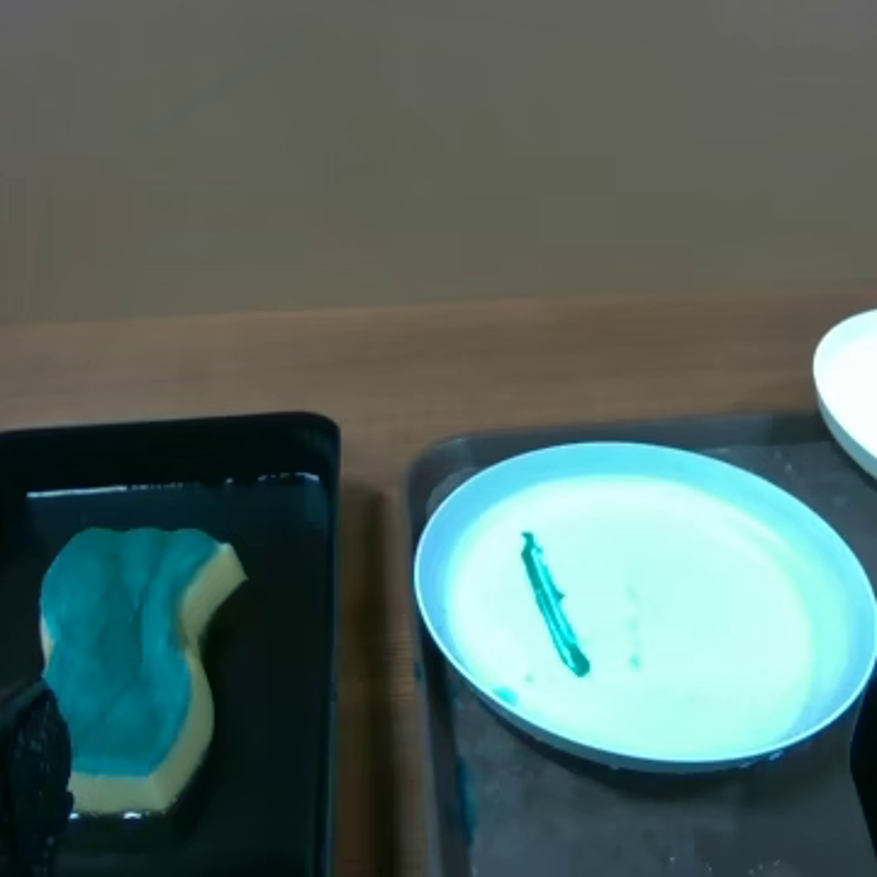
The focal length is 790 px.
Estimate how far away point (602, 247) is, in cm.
60.1
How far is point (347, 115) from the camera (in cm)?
53.1
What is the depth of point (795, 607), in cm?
33.1
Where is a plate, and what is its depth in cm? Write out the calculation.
Location: (646, 605)
Edges: (420, 607), (875, 607)
Size in the image = 875 - 420 = 455 px
Actual size ≈ 17.9 cm
Distance from the camera = focal length × actual size / size in the image = 790 × 17.9 / 455 = 31.1 cm
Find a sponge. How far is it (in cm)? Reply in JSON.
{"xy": [137, 583], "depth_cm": 31.1}
